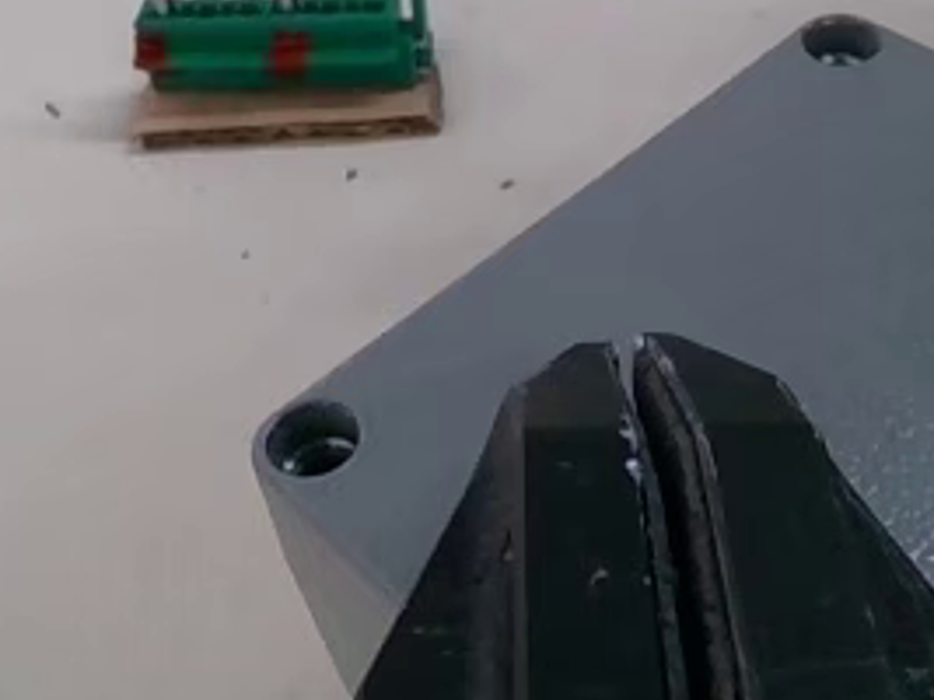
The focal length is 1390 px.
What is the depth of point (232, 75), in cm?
22.7
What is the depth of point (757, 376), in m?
0.097
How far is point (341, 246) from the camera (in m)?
0.210
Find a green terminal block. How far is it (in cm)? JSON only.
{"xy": [288, 40], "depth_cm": 22.4}
